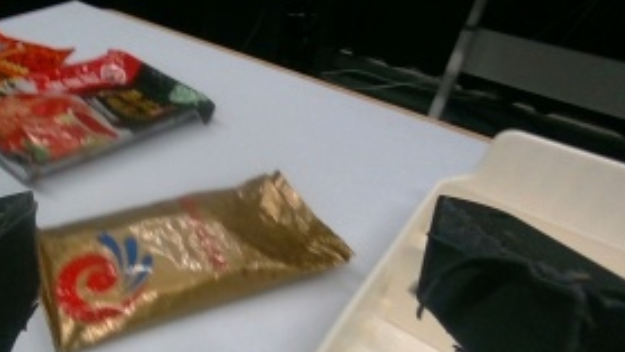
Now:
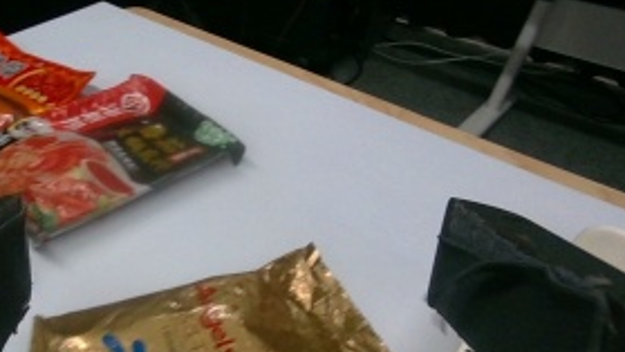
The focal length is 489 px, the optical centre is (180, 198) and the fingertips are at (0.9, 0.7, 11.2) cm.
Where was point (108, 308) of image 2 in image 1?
[100, 217]
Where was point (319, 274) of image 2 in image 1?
[285, 194]
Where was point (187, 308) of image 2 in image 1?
[171, 213]
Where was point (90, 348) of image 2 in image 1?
[86, 245]
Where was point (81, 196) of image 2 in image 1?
[69, 135]
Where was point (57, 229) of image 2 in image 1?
[48, 163]
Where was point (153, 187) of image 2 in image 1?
[134, 132]
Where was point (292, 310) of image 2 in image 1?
[263, 220]
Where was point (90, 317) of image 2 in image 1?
[84, 224]
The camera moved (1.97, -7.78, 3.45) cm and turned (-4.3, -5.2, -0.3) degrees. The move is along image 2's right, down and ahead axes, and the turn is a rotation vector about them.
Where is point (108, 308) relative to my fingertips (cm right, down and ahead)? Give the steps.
In image 1: (100, 217)
Lens distortion: small
Without the rotation = (100, 217) rotated by (4.3, 5.2, 0.3) degrees = (145, 180)
Shift in y = 180 − 308 = -128 px
Pixels from centre = 180 − 198 = -18 px
Depth = (focal length × move down − pixels from centre × move ahead) / shift = (489 × (-7.78) − (-18) × 3.45) / (-128) = (-3804.42 − (-62.1)) / (-128) = -3742.32 / (-128) = 29.2 cm
Right of the camera = (x − centre x) × depth / focal length = (108 − 180) × 29.2 / 489 = -4.3 cm
Down from the camera = (y − centre y) × depth / focal length = (308 − 198) × 29.2 / 489 = 6.6 cm
From the fingertips = (right, down, depth) − fingertips = (-4.3, 6.6, 29.2) − (0.9, 0.7, 11.2) = (-5.2, 5.9, 18.0) cm
Is that point where the fingertips would close? no
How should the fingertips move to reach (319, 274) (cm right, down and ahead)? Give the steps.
In image 1: (285, 194)
Lens distortion: small
Without the rotation = (285, 194) rotated by (4.3, 5.2, 0.3) degrees = (333, 157)
Shift in y = 157 − 274 = -117 px
Pixels from centre = 157 − 198 = -41 px
Depth = (focal length × move down − pixels from centre × move ahead) / shift = (489 × (-7.78) − (-41) × 3.45) / (-117) = (-3804.42 − (-141.45)) / (-117) = -3662.97 / (-117) = 31.3 cm
Right of the camera = (x − centre x) × depth / focal length = (319 − 180) × 31.3 / 489 = 8.9 cm
Down from the camera = (y − centre y) × depth / focal length = (274 − 198) × 31.3 / 489 = 4.9 cm
From the fingertips = (right, down, depth) − fingertips = (8.9, 4.9, 31.3) − (0.9, 0.7, 11.2) = (8.0, 4.2, 20.1) cm
Is that point where the fingertips would close? no
